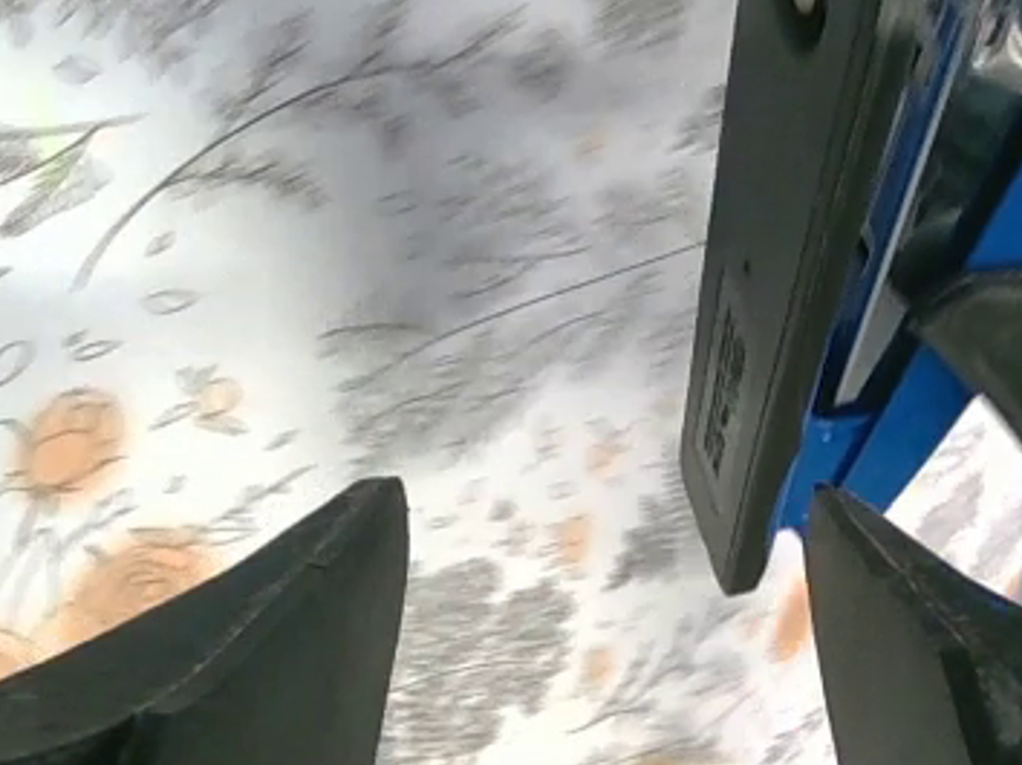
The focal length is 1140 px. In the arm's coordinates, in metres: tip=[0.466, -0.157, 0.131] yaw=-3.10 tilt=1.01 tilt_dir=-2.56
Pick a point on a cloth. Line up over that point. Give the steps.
Cloth: pixel (223, 53)
Spot straight below the gripper: (150, 331)
Error right in the image ≈ 0.022 m
Error up in the image ≈ 0.047 m
Image right, in the arm's axes = (cos(yaw), sin(yaw)) = (cos(-3.10), sin(-3.10)) = (-0.999, -0.042)
Image up, in the arm's axes = (-sin(yaw), cos(yaw)) = (0.042, -0.999)
Move = error right × image right + error up × image up = 0.022 × (-0.999, -0.042) + 0.047 × (0.042, -0.999) = (-0.020, -0.048) m
Goal = tip + move = (0.466, -0.157) + (-0.020, -0.048) = (0.446, -0.205) m
Distance to move = √((-0.020)² + (-0.048)²) = 0.052 m
Lined up before moving (within 0.02 m)? 0.052 ≥ 0.02, so no
